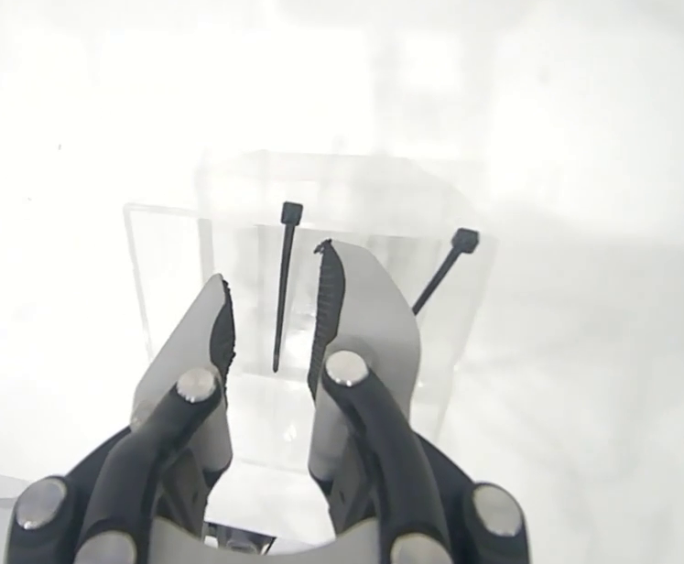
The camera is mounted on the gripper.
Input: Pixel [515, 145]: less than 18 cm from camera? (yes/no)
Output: Yes.
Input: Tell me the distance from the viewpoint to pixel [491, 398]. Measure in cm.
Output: 17.5
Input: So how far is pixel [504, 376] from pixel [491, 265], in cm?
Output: 4.8
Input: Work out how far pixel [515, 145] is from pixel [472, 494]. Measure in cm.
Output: 10.0
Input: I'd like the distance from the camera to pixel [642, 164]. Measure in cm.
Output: 13.1
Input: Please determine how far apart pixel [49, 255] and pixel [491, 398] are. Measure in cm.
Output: 19.0
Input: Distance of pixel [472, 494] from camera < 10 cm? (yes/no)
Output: Yes.
